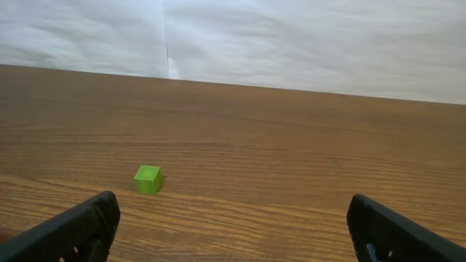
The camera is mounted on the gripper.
How much do the fingers need to go left or right to get in line with the green cube at (148, 177)? (in millimeters) Leave out the unit. Count right as positive.
-113
Compute the distance along the gripper's forward axis from the finger tips to the green cube at (148, 177). (in millimeters) Leave out the unit.
170
